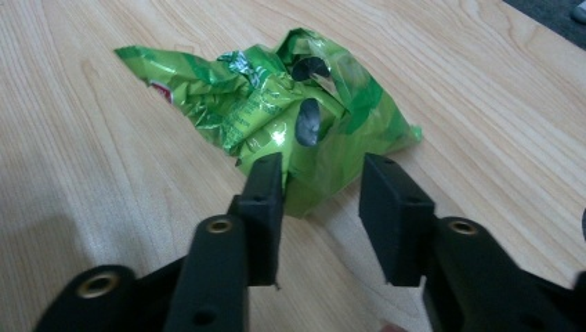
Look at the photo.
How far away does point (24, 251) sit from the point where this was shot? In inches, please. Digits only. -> 5.9
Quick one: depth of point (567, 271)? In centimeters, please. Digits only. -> 13.5
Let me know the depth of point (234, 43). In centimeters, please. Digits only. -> 20.1
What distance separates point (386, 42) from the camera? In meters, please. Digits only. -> 0.195
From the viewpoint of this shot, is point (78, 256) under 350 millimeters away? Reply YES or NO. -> YES
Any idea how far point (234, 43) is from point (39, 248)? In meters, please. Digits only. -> 0.160
